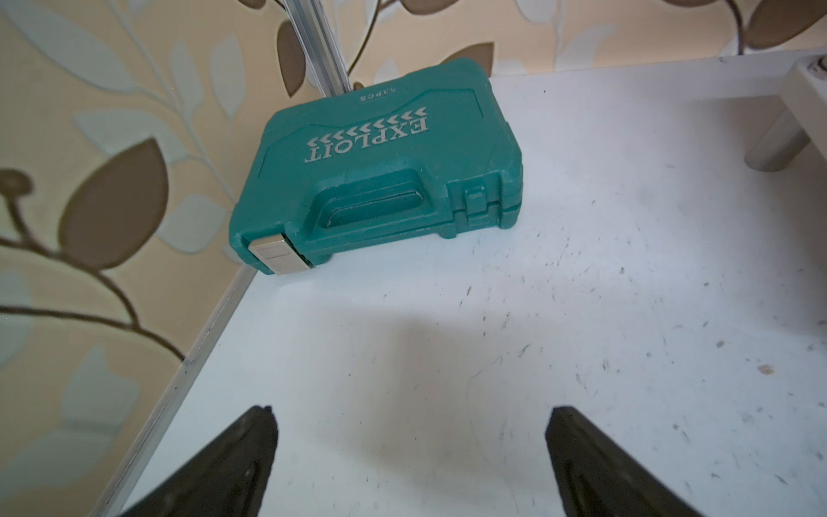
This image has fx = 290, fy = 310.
<question>Check whether the teal tool case at (380, 178) measures more than 0.1 metres from side to side.
a) Yes
b) No</question>
<answer>a)</answer>
